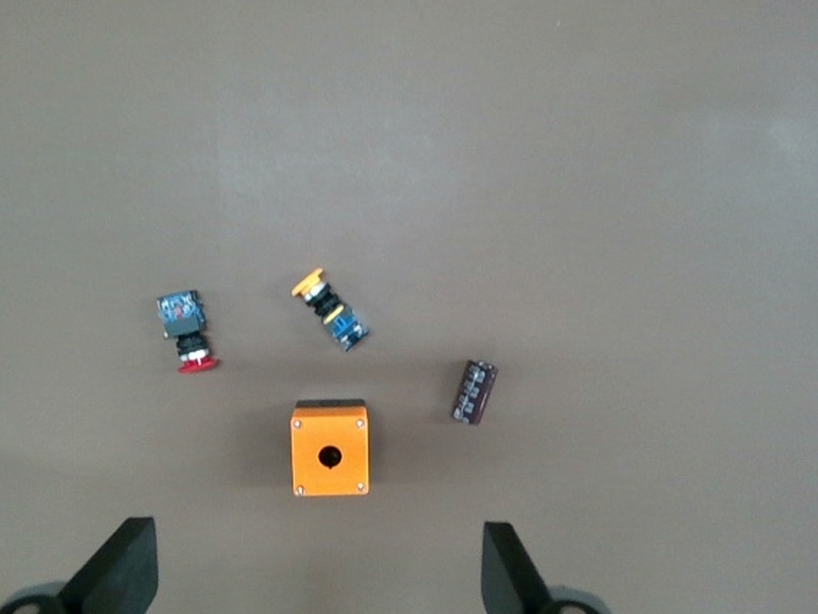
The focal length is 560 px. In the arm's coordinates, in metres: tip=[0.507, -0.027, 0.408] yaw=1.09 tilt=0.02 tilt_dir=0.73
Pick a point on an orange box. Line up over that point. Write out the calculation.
Orange box: pixel (331, 452)
Going straight down, the gripper lands at: (339, 342)
Offset right in the image ~ -0.010 m
Offset up in the image ~ -0.102 m
Image right, in the arm's axes = (cos(yaw), sin(yaw)) = (cos(1.09), sin(1.09)) = (0.462, 0.887)
Image up, in the arm's axes = (-sin(yaw), cos(yaw)) = (-0.887, 0.462)
Move = offset right * image right + offset up * image up = -0.010 * (0.462, 0.887) + (-0.102) * (-0.887, 0.462) = (0.086, -0.056) m
Goal = tip + move = (0.507, -0.027) + (0.086, -0.056) = (0.593, -0.083) m
Length of the move = sqrt(0.086**2 + (-0.056)**2) = 0.103 m
Already lined up (within 0.02 m)? 0.103 >= 0.02, so no
